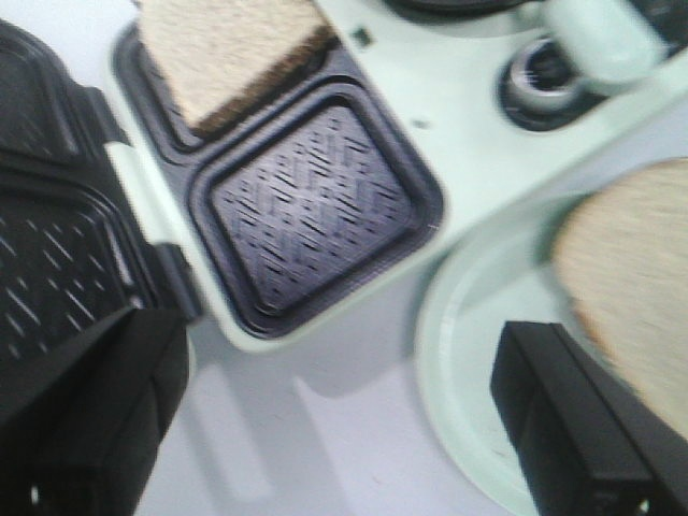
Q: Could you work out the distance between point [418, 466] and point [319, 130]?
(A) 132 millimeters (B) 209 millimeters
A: B
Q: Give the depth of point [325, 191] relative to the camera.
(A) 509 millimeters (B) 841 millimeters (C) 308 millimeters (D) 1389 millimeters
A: C
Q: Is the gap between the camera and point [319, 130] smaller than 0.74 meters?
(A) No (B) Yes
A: B
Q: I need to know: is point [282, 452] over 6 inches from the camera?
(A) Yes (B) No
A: A
